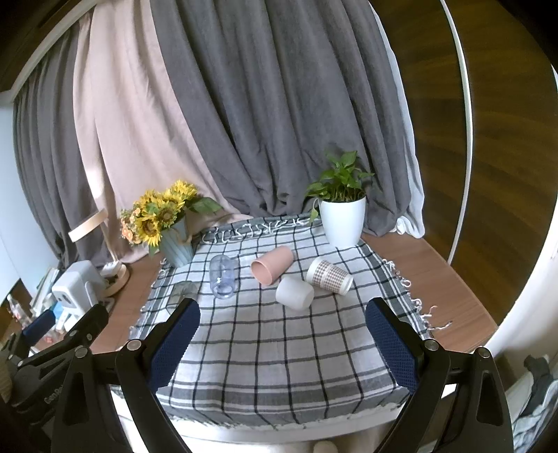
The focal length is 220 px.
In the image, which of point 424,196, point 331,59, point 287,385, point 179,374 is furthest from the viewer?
point 424,196

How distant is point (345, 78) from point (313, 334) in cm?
66.7

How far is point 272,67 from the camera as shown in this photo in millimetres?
457

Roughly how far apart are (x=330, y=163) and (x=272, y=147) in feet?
0.632

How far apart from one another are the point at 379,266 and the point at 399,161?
0.302 meters

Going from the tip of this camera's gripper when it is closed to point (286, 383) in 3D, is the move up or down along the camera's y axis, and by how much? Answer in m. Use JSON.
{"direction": "down", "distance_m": 0.212}

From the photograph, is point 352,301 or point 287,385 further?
point 352,301

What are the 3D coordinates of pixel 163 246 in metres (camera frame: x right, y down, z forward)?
(-0.382, 0.021, 0.617)

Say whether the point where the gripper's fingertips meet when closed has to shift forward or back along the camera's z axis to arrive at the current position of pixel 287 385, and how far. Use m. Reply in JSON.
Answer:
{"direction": "forward", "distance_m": 0.178}

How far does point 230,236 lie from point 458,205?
73.9 centimetres

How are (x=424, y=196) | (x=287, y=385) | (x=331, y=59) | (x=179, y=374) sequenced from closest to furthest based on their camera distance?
(x=287, y=385) → (x=179, y=374) → (x=331, y=59) → (x=424, y=196)

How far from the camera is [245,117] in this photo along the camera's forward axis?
56.7 centimetres

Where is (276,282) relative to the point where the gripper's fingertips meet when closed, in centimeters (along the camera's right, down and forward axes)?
(-1.5, 7.4, 41.8)

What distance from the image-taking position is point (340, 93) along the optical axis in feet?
1.591

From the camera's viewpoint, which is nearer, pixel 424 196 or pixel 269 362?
pixel 269 362

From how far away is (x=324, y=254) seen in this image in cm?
61.2

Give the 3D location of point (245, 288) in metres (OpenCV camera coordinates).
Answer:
(-0.094, 0.126, 0.545)

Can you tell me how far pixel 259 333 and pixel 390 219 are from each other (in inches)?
19.75

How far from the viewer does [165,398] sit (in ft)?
0.940

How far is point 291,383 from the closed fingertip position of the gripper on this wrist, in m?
0.279

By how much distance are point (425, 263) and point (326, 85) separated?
22.32 inches

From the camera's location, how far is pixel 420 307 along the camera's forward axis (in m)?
0.378

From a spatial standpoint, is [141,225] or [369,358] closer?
[369,358]

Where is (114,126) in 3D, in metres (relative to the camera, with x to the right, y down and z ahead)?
(-0.579, -0.391, 0.496)

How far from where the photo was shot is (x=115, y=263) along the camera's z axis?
66.7cm

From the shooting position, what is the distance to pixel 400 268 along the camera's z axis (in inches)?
19.82

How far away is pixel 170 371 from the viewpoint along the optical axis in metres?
0.071
